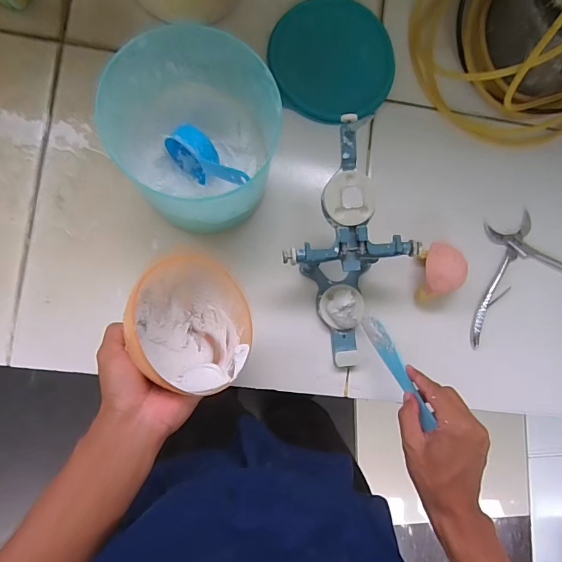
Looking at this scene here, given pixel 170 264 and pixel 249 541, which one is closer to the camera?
pixel 249 541

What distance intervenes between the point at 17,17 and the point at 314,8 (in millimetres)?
366

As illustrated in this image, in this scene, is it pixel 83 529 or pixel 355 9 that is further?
pixel 355 9

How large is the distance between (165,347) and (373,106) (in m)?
0.406

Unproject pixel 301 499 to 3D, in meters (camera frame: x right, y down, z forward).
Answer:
(0.019, 0.197, 0.359)

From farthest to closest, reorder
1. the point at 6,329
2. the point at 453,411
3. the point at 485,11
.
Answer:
1. the point at 485,11
2. the point at 6,329
3. the point at 453,411

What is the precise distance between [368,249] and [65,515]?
35.1cm

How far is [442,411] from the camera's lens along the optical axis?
385mm

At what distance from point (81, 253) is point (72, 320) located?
8.0 centimetres

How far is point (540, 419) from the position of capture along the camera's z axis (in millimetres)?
1535

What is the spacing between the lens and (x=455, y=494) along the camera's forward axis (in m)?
0.357

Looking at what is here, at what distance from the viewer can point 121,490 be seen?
304 mm

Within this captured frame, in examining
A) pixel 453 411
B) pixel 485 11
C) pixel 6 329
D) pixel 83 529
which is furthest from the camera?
pixel 485 11

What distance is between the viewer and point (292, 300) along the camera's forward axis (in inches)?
19.99

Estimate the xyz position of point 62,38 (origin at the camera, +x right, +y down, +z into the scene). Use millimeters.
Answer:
(-268, -296, 516)

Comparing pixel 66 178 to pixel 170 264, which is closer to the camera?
pixel 170 264

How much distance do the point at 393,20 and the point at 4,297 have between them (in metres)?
0.604

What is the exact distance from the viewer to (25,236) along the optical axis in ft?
1.582

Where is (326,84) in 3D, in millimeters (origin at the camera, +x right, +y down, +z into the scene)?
(60, -257, 542)

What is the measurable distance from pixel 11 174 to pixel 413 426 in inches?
21.02

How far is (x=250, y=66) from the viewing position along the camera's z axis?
0.395 metres

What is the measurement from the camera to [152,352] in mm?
397

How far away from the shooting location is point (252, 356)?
1.601ft
